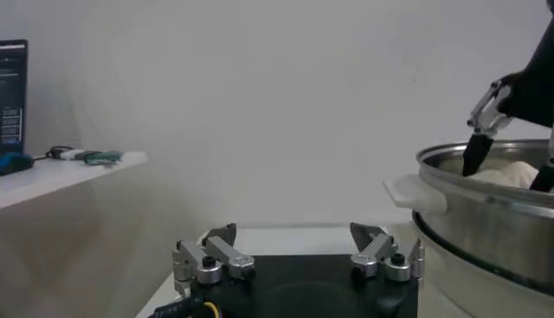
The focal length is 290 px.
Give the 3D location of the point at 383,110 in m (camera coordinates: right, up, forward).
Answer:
(0.224, 0.112, 0.615)

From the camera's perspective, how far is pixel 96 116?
688mm

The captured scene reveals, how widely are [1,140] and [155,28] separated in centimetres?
39.3

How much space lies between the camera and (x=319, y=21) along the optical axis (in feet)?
1.94

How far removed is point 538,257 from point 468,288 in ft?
0.22

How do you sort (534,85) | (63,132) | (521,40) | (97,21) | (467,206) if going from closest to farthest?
(467,206)
(534,85)
(521,40)
(97,21)
(63,132)

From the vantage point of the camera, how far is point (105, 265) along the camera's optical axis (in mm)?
770

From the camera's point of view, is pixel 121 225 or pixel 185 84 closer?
pixel 185 84

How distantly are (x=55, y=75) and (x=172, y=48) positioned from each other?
30.5 centimetres

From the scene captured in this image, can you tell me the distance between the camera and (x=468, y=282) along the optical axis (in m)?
0.24

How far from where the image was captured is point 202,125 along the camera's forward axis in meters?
0.67

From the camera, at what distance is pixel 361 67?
0.60 m

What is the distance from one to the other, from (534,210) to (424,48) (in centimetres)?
48.5

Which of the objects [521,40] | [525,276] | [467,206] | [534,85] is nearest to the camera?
[525,276]

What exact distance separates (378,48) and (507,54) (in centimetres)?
25.4

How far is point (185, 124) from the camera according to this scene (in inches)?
26.30

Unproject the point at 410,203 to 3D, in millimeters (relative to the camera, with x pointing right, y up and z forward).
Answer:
(125, -40, 271)

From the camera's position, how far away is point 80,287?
79.2 cm

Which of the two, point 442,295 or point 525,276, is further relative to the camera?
point 442,295

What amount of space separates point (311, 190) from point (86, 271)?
2.178 feet

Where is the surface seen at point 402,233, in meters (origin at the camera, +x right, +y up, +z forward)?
(0.143, -0.084, 0.330)

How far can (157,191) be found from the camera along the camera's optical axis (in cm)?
71.0

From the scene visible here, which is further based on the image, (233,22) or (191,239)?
(191,239)
